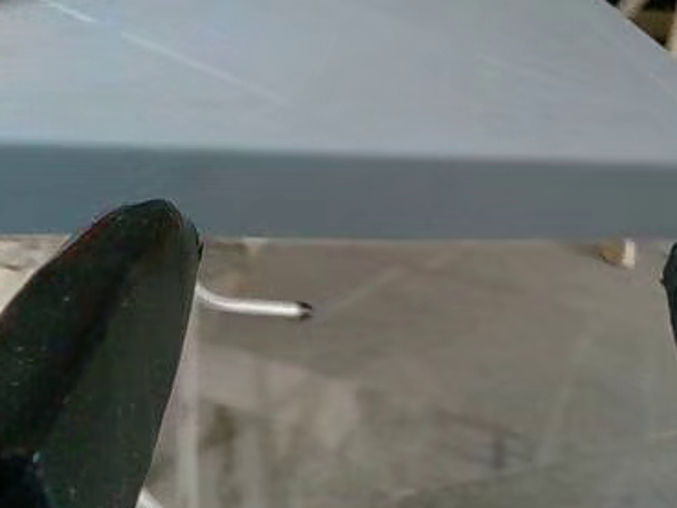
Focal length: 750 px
> What's the distance between the spot at column 670, row 191 and the spot at column 566, row 26 (centimeters)? Return JSON.
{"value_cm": 12.7}
> the spot at column 156, row 176 or the spot at column 566, row 26 nearer to camera
Return JSON.
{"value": "spot at column 156, row 176"}
> Which is farther away in this picture, the spot at column 670, row 191 or the spot at column 105, row 316? Return JSON.
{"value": "spot at column 670, row 191"}
> Does the gap between the lens and the spot at column 103, row 310 exceed 3 cm? Return JSON.
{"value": true}
> Report the depth value at the spot at column 428, row 197. [centimeters] Return JSON.
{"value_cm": 25.8}
> Less than 10 cm from the camera: is that where the spot at column 197, row 92 is? Return JSON.
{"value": false}
> Based on this photo, what's the distance between the spot at column 428, row 197 and the spot at column 103, row 310 (centimeters)? Return JSON.
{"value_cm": 19.7}
> Checking: how far is the spot at column 105, row 316 from the spot at column 197, row 92 (centimeters)? Return JSON.
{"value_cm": 18.4}
